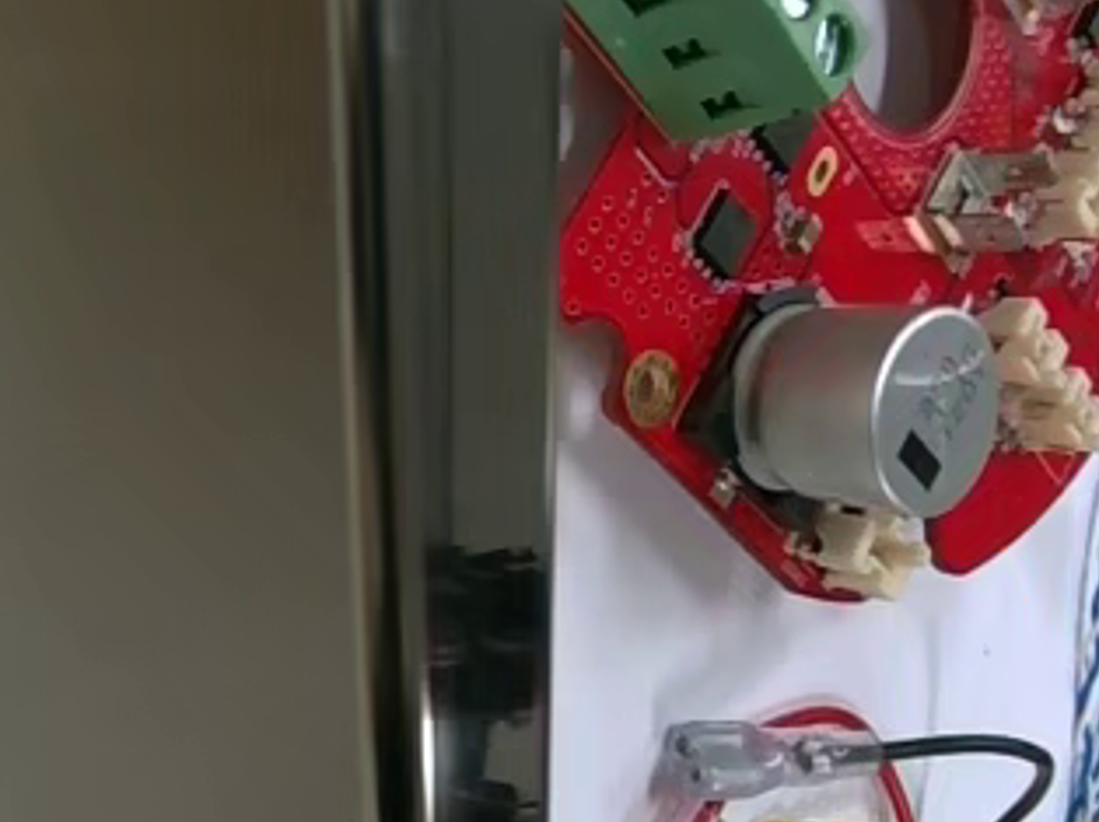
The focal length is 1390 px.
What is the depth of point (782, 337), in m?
0.156
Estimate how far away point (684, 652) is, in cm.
18.4
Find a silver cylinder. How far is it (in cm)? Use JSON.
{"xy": [897, 411], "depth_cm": 14.7}
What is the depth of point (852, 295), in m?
0.168
